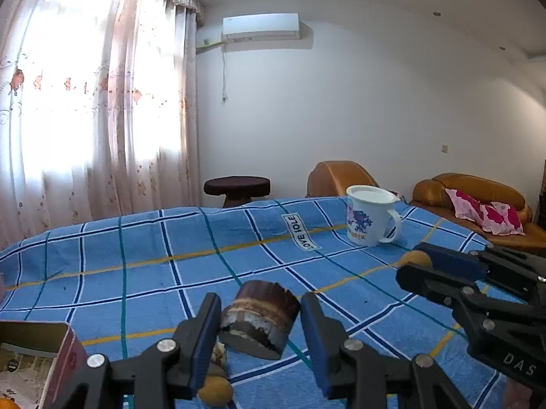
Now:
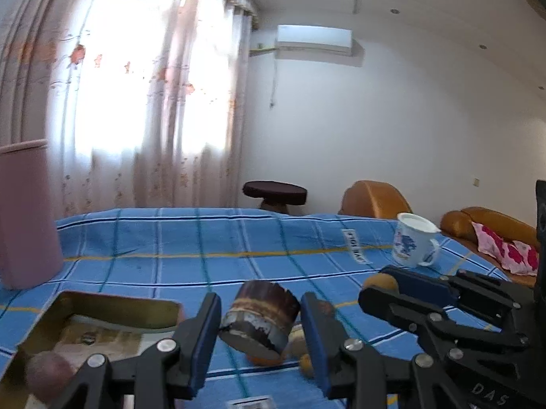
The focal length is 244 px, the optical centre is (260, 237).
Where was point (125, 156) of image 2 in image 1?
[77, 173]
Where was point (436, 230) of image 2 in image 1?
[395, 200]
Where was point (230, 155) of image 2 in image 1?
[187, 156]
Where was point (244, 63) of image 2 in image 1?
[191, 62]
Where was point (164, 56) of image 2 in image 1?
[105, 65]
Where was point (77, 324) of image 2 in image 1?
[5, 352]
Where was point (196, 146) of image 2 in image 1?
[150, 152]
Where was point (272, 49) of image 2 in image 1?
[219, 44]
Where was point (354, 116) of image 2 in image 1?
[309, 98]
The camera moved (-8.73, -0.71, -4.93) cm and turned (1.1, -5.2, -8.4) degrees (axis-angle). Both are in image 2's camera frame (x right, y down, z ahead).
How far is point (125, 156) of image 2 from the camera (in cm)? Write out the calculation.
Same point in image 1: (77, 173)
Lens distortion: too large to triangulate
Depth ≈ 109.8 cm
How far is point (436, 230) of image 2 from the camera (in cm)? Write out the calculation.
Same point in image 1: (395, 200)
Lens distortion: too large to triangulate
Depth ≈ 41.8 cm
